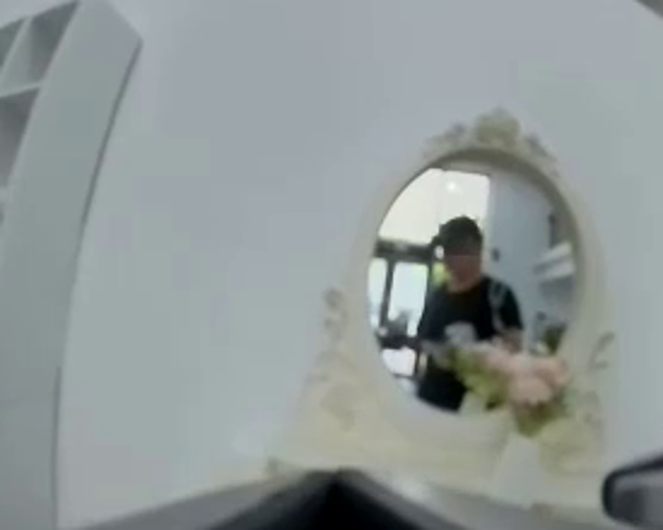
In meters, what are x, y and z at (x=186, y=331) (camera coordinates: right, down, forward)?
(-0.347, 0.157, 0.825)

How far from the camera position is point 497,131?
0.72 m

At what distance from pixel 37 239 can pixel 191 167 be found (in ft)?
1.45

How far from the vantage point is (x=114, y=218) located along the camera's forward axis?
91.1 cm

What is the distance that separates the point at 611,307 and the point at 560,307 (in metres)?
0.11

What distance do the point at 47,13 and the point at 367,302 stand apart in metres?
1.25

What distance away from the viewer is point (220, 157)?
884mm

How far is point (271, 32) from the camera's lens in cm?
92.4

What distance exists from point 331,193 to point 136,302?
56.1cm

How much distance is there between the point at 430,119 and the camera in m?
0.80

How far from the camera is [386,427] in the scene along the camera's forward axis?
69.0 cm

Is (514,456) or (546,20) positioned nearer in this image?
(514,456)

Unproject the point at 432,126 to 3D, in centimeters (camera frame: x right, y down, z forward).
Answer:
(23.0, -31.8, 79.4)

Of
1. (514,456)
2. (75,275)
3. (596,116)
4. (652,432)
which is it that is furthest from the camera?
(75,275)

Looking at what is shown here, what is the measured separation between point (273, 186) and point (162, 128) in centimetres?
39.5

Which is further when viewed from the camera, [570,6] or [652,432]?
[570,6]

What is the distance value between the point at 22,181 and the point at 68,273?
0.928 feet

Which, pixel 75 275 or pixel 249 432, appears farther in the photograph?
pixel 75 275

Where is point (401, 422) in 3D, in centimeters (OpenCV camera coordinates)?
(14.1, 31.6, 68.2)

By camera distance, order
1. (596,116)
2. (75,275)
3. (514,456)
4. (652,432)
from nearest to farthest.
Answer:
(514,456)
(652,432)
(596,116)
(75,275)

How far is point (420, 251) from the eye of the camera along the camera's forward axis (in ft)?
2.52

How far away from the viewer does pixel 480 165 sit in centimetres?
77.5

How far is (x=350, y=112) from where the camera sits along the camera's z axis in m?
0.84
